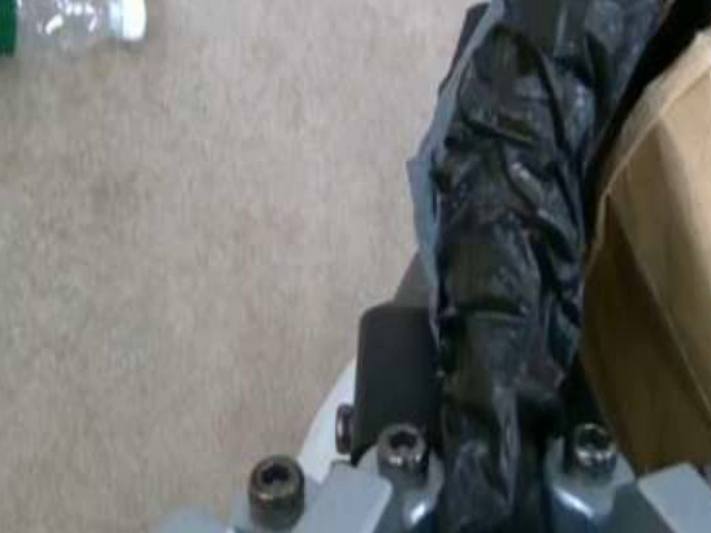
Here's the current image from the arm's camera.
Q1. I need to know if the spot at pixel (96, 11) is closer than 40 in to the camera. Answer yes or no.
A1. Yes.

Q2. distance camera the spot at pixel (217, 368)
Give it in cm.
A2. 46.4 cm or so.

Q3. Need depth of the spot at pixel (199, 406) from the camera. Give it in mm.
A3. It's about 449 mm away.

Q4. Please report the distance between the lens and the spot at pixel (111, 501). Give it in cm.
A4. The spot at pixel (111, 501) sits about 40.6 cm away.

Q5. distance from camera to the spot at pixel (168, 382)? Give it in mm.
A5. I'd estimate 447 mm.

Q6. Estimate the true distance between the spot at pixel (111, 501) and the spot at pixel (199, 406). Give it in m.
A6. My estimate is 0.073 m.

